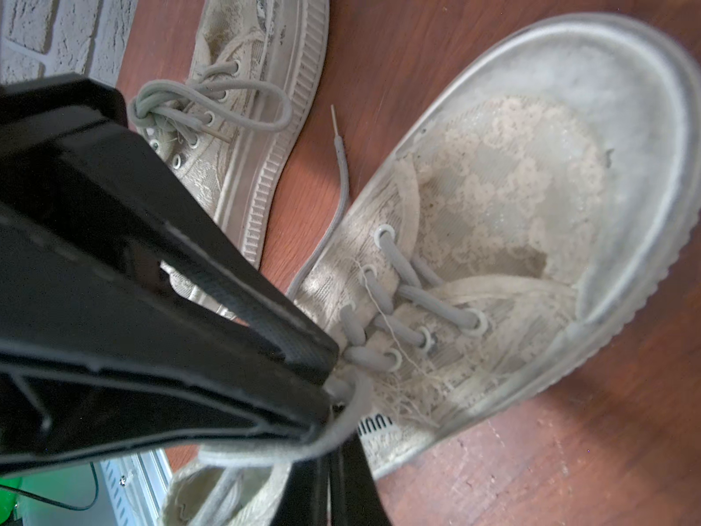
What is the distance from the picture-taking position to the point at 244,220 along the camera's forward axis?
19.4 cm

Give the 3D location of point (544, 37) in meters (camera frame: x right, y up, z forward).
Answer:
(0.054, 0.059, 0.086)

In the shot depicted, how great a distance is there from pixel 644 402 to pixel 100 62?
696 millimetres

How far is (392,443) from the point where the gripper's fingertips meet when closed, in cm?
2.1

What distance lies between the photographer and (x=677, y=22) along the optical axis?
106 millimetres

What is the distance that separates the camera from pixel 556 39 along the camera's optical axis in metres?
0.084

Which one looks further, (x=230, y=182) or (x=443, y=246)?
(x=230, y=182)

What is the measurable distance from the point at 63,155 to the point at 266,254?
14.8cm

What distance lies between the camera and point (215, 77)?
170 millimetres

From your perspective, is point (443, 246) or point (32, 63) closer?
point (443, 246)

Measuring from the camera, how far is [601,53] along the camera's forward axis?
0.078 meters

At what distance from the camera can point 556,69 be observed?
0.085 metres

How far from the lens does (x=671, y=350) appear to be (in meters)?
0.107

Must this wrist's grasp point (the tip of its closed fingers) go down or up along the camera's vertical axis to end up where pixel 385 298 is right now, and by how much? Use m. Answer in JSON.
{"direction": "up", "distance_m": 0.038}

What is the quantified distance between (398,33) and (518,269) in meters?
0.138

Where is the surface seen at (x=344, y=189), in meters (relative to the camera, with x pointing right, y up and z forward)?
(-0.004, 0.040, 0.173)

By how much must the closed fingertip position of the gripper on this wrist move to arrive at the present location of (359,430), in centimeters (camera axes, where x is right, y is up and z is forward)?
(0.9, -0.4, 0.7)

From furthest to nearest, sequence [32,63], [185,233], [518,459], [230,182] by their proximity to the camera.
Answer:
[32,63]
[230,182]
[518,459]
[185,233]

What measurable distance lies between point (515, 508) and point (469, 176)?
0.415ft

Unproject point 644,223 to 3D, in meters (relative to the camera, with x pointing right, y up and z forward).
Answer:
(0.069, 0.009, 0.075)

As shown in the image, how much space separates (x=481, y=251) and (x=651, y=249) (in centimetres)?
3.7

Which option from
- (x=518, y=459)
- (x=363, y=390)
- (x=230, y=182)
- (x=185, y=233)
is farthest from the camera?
(x=230, y=182)

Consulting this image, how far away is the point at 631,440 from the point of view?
0.111 m

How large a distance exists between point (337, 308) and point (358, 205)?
3.9cm

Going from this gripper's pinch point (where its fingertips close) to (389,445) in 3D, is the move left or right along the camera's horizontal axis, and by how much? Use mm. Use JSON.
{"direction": "right", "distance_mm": 19}

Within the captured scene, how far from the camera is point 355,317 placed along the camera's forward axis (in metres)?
0.107

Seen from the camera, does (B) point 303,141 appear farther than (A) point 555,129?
Yes
